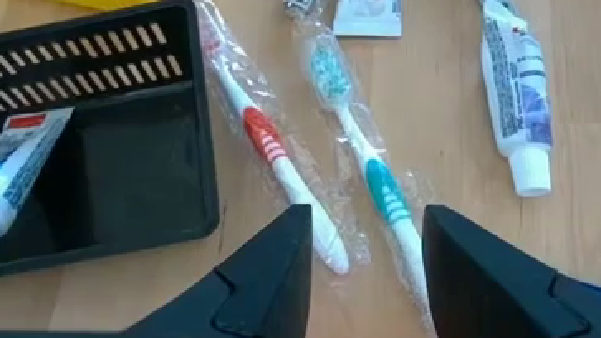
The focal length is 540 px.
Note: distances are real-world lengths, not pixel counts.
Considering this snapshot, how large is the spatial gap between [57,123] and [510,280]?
0.846 ft

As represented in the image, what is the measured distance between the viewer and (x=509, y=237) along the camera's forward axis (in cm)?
24.6

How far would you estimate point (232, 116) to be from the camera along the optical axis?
0.281m

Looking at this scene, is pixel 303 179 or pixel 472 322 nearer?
pixel 472 322

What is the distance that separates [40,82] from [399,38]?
0.617ft

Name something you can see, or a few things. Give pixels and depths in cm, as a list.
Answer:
- black basket (28,171): 24.6 cm
- toothbrushes (384,189): 25.0 cm

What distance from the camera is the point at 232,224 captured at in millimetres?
262

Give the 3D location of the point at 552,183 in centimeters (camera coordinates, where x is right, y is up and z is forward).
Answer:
(12.0, -0.7, 25.2)

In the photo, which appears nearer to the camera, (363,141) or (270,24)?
(363,141)

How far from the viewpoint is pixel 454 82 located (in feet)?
0.900

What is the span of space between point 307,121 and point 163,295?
0.357 feet

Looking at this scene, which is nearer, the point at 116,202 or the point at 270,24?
the point at 116,202

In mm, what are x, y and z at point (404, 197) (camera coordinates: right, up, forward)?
(50, -14, 257)

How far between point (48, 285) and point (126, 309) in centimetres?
4.1

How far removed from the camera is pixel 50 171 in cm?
28.0

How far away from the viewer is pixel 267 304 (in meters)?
0.066

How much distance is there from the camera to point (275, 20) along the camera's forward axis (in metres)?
0.296

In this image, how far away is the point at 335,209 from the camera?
259 mm
